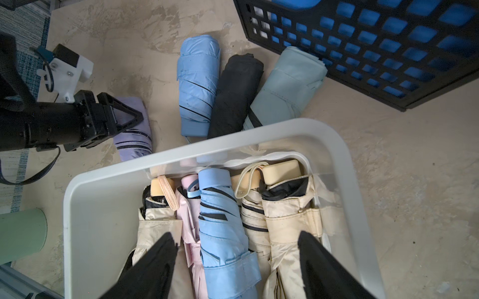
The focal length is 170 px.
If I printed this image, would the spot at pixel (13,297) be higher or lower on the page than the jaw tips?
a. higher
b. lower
b.
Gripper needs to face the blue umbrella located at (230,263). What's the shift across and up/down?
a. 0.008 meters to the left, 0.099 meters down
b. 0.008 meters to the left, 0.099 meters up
a.
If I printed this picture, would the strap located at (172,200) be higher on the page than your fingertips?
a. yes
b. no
a.
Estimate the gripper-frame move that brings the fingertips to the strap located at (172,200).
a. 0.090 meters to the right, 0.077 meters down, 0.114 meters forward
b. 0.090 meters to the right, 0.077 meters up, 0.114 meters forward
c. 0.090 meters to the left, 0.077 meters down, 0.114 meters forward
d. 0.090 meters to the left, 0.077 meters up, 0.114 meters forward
c.
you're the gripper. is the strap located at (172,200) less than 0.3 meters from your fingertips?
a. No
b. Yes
b.
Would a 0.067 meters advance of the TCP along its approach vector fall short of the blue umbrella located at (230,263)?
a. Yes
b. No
b.
